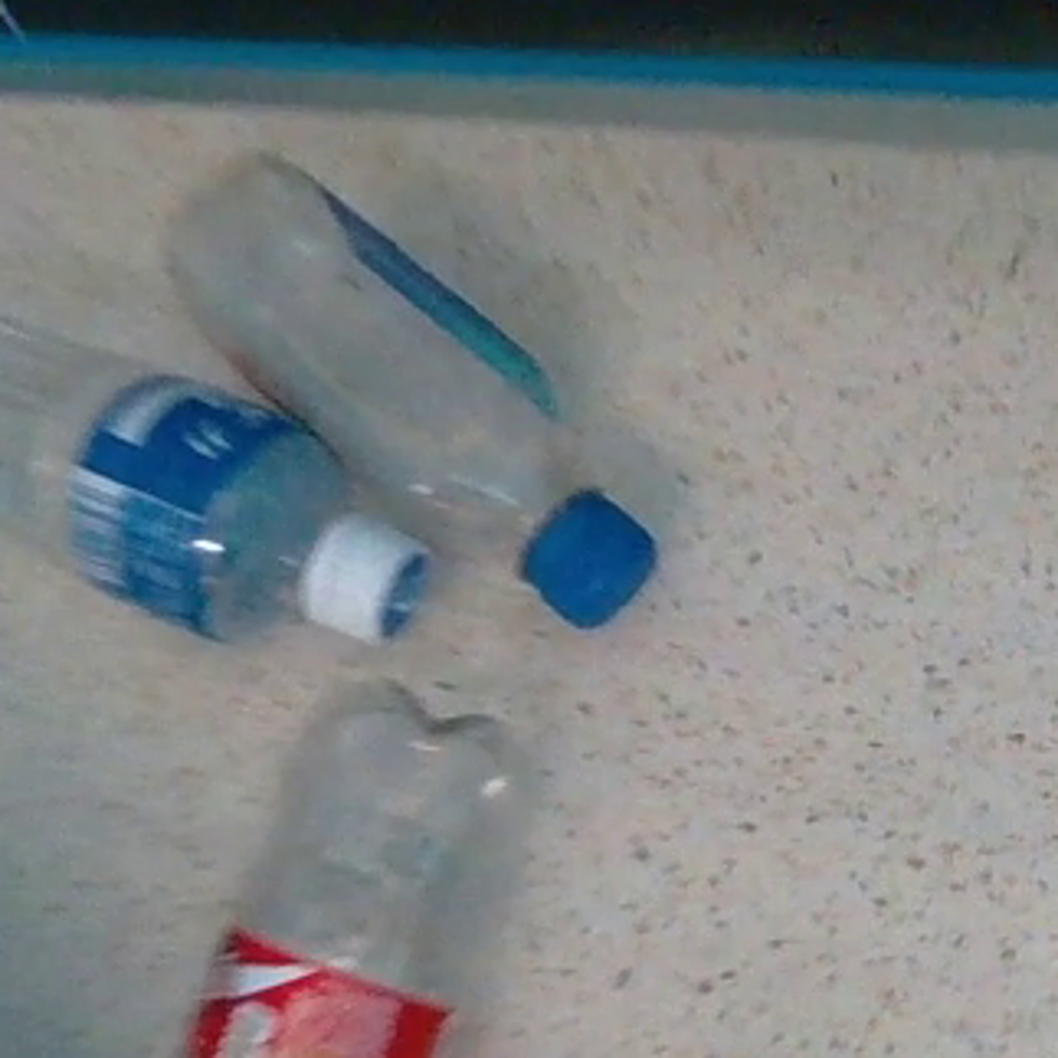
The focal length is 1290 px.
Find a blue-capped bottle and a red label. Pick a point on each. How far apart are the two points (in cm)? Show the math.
Blue-capped bottle: pixel (325, 312), depth ≈ 34.0 cm
Red label: pixel (309, 1036), depth ≈ 28.1 cm
Gap in the image plane ≈ 17.5 cm
Depth gap = 34.0 − 28.1 = 5.9 cm
Distance = √(gap in the image plane² + depth gap²) = √(17.5² + 5.9²) = 18.5 cm
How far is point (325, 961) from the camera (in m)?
0.284
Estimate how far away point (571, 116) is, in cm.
40.4
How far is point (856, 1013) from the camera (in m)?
0.310
